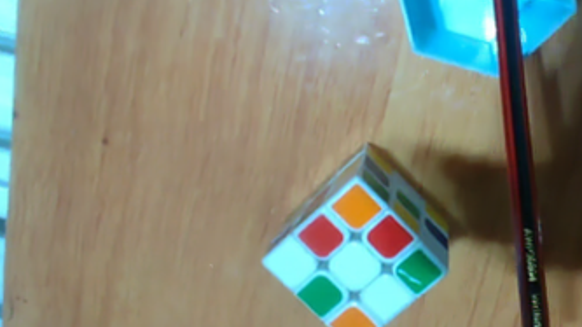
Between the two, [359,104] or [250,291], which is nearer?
[359,104]

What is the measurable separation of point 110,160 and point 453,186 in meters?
0.158

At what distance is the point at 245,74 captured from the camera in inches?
14.18

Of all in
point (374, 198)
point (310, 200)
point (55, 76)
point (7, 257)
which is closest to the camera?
point (374, 198)

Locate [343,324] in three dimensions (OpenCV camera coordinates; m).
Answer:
(0.021, 0.066, 0.324)

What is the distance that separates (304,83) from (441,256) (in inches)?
3.91

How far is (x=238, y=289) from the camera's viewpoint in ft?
1.280

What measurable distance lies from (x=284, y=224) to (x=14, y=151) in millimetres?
130

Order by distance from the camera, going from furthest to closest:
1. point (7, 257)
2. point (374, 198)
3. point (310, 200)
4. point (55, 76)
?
point (7, 257), point (55, 76), point (310, 200), point (374, 198)

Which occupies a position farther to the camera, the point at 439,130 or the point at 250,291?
the point at 250,291

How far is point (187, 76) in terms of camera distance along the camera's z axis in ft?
1.199

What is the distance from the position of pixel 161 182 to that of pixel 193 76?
0.053m

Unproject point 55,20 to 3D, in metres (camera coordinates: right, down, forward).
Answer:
(-0.101, -0.061, 0.370)

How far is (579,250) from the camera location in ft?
1.162

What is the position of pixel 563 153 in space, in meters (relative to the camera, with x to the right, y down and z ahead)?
(0.122, -0.005, 0.343)

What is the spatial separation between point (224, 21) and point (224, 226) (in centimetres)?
9.5

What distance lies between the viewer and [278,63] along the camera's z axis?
1.169ft

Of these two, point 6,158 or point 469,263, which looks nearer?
point 469,263

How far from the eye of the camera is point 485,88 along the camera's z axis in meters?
0.342

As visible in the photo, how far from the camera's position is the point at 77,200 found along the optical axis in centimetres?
39.2

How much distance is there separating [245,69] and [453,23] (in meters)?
0.093

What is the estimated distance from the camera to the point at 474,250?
1.192 ft

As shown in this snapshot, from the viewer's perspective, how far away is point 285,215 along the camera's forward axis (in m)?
0.375
